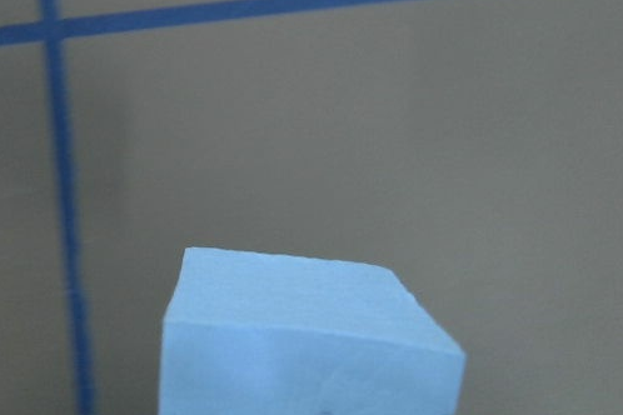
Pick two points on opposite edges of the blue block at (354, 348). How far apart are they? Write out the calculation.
Actual span ≈ 6.7 cm
Endpoints: (163, 348), (459, 348)
Apparent span = 459 − 163 = 296 px
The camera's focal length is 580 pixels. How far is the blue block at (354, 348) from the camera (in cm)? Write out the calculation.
Distance from the camera = focal length × actual span / apparent span = 580 × 6.7 / 296 = 13.1 cm
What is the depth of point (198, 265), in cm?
14.9
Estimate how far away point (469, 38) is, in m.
0.320
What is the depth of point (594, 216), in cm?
33.1
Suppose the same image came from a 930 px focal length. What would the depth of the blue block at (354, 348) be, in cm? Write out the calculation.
Distance from the camera = focal length × actual span / apparent span = 930 × 6.7 / 296 = 21.1 cm
